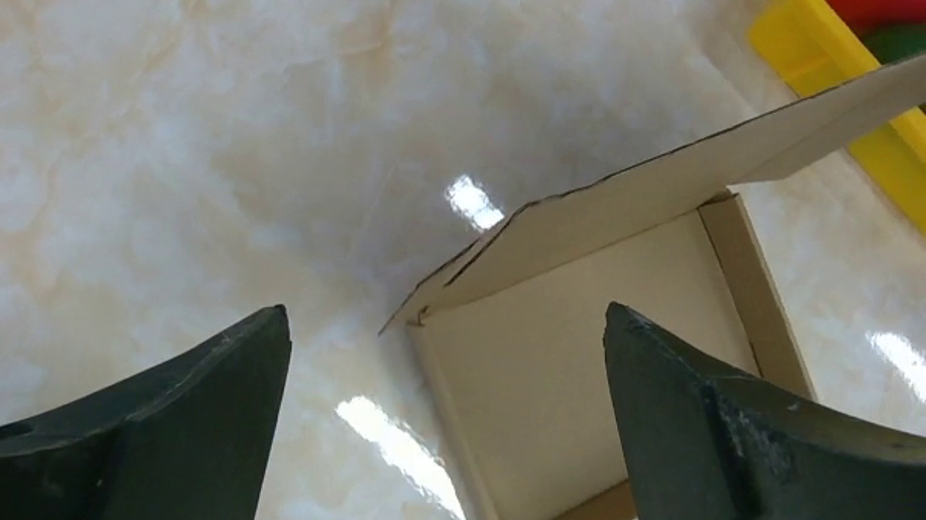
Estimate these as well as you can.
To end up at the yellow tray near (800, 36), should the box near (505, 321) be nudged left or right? Right.
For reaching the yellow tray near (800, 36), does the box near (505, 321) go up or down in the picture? Up.
